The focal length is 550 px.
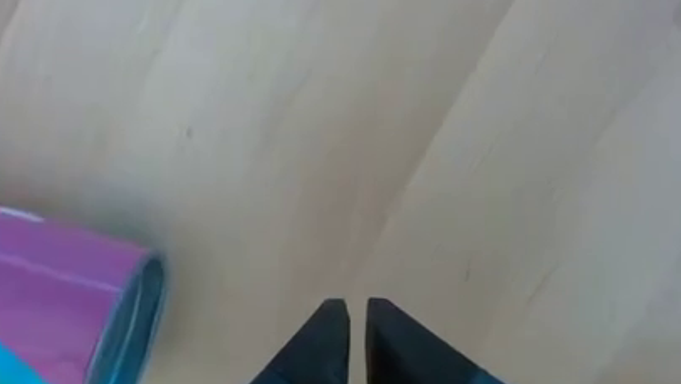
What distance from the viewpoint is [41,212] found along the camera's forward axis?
0.584 feet

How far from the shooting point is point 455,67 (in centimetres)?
18.2

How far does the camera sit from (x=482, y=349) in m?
0.190

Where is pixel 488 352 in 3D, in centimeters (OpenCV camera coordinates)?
(5.1, 5.6, 19.0)

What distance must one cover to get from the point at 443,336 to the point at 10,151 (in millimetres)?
161

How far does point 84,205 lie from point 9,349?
0.070m

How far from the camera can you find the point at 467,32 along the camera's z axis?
0.596ft

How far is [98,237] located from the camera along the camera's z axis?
5.73 inches

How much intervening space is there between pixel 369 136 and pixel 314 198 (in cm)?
2.7

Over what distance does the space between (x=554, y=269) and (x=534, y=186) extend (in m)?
0.029

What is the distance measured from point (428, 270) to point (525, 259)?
0.109 ft

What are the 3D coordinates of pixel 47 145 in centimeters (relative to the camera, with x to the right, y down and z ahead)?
(-9.8, -1.6, 17.7)

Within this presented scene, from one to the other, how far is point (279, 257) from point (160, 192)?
46mm

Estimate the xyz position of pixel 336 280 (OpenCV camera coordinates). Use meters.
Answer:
(-0.002, 0.031, 0.185)

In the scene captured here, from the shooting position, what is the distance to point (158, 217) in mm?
180

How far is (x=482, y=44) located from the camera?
182 millimetres

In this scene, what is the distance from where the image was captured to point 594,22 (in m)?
0.184

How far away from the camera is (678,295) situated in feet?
0.631
